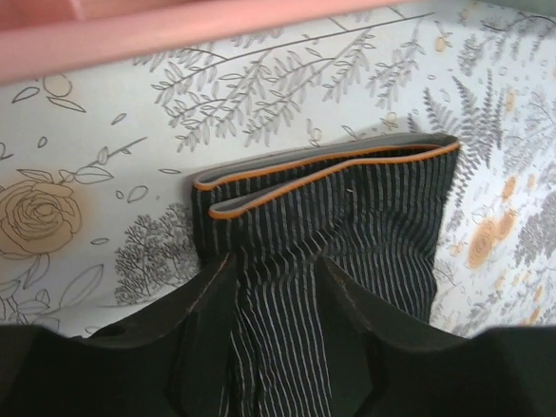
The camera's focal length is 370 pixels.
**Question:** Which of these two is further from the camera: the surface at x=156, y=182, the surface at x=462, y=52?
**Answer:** The surface at x=462, y=52, by depth.

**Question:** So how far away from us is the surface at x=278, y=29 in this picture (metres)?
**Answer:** Approximately 0.157 m.

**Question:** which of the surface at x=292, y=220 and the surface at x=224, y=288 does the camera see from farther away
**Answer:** The surface at x=292, y=220 sits farther back.

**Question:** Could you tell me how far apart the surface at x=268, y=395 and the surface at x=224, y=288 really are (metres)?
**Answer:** They're about 0.111 m apart.

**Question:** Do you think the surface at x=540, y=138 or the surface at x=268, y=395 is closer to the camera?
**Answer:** The surface at x=268, y=395.

